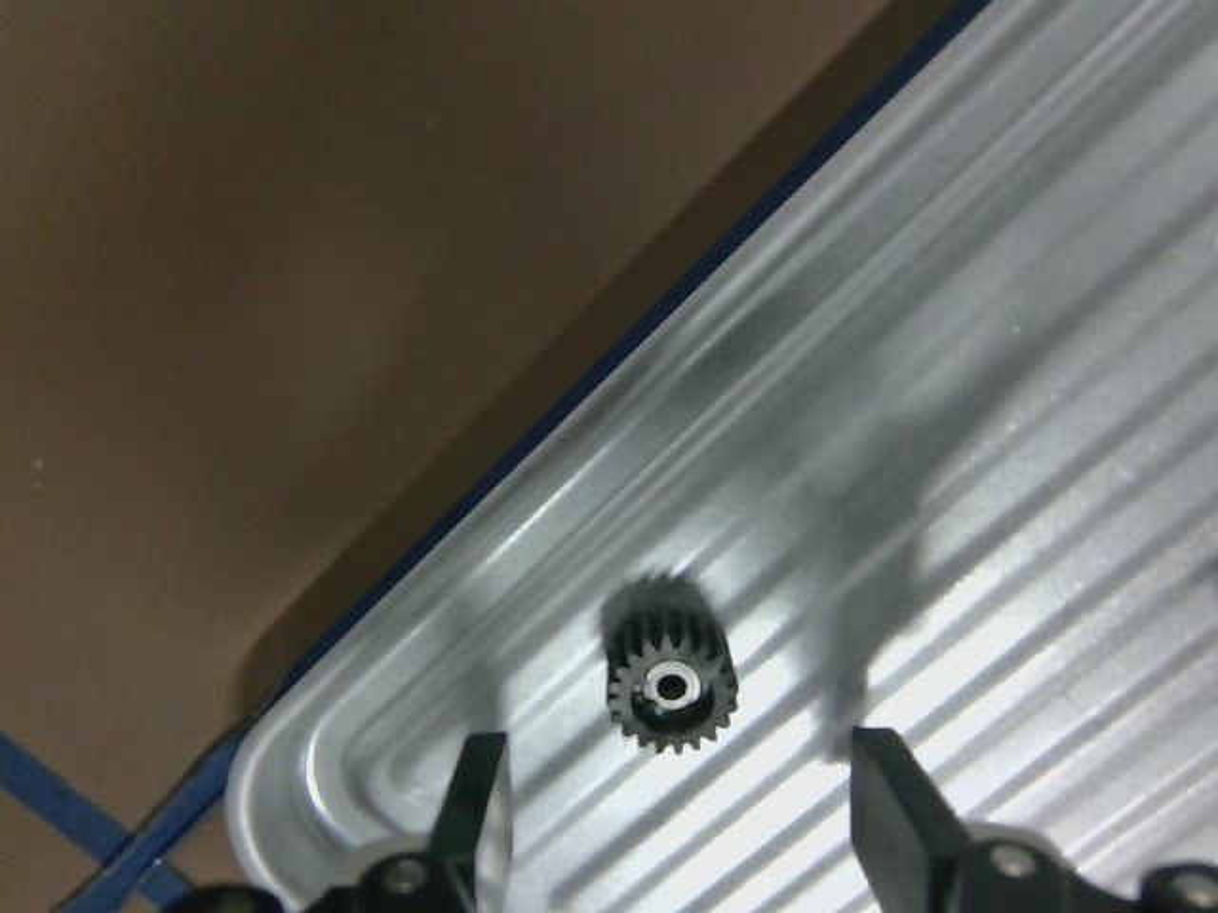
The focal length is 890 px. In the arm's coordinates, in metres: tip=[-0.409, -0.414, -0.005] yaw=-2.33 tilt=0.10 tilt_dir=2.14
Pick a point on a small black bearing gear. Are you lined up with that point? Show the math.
Small black bearing gear: pixel (674, 685)
Going straight down, the gripper lands at: (677, 772)
Gap right in the image ~ -0.001 m
Gap up in the image ~ 0.021 m
Image right, in the arm's axes = (cos(yaw), sin(yaw)) = (cos(-2.33), sin(-2.33)) = (-0.688, -0.725)
Image up, in the arm's axes = (-sin(yaw), cos(yaw)) = (0.725, -0.688)
Move = gap right * image right + gap up * image up = -0.001 * (-0.688, -0.725) + 0.021 * (0.725, -0.688) = (0.016, -0.014) m
Goal = tip + move = (-0.409, -0.414) + (0.016, -0.014) = (-0.393, -0.428) m
Length of the move = sqrt(0.016**2 + (-0.014)**2) = 0.021 m
Lined up (within 0.02 m)? 0.021 >= 0.02, so no
